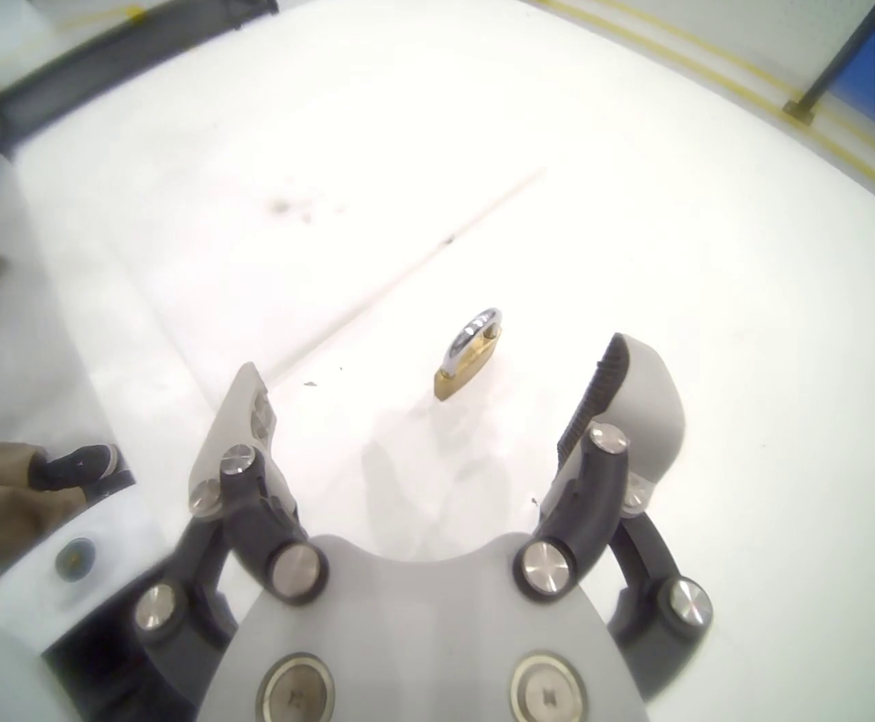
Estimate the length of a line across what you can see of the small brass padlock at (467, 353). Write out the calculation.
True size ≈ 6.0 cm
Edge pixels: (435, 395), (500, 311)
Size in the image = √((500 - 435)² + (395 - 311)²) = 106 px
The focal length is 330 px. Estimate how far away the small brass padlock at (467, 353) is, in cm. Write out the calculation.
Distance = focal length · true size / size in the image = 330 · 6.0 / 106 = 18.7 cm
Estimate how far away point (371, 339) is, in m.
0.212
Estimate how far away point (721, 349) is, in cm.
20.4
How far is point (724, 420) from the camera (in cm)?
18.7
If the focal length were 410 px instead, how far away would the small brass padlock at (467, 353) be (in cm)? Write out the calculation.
Distance = focal length · true size / size in the image = 410 · 6.0 / 106 = 23.2 cm
